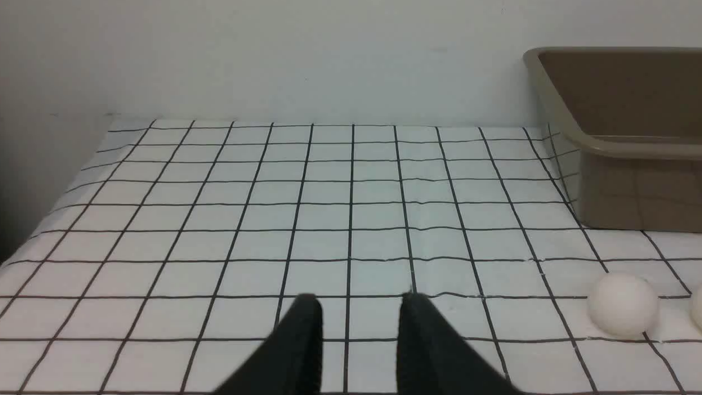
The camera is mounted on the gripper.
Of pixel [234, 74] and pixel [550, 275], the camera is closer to pixel [550, 275].
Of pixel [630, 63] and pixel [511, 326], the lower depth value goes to pixel [511, 326].
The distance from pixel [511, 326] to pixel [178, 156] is 35 cm.
